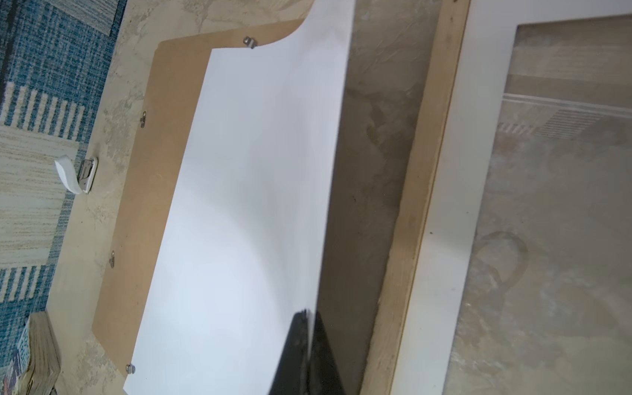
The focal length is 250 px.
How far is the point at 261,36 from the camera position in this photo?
0.815 feet

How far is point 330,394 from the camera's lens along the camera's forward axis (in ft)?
0.205

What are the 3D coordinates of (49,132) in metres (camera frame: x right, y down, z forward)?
(-0.509, -0.117, 0.454)

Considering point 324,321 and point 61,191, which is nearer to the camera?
point 324,321

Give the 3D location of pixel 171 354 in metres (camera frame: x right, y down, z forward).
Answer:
(-0.154, 0.155, 0.267)

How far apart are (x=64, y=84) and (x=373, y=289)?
0.641 meters

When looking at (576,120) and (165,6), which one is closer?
(576,120)

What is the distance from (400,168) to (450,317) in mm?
89

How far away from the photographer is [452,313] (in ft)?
0.497

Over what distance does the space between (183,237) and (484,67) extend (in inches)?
11.76

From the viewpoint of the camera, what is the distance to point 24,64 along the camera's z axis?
0.402 meters

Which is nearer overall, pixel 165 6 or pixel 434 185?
pixel 434 185

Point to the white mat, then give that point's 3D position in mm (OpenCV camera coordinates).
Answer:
[469, 160], at (89, -20, 150)

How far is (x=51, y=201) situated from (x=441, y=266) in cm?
69.6

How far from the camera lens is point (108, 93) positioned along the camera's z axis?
420 mm

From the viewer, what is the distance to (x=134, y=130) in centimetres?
36.1

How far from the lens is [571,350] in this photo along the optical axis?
129 mm

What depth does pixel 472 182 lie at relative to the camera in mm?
149
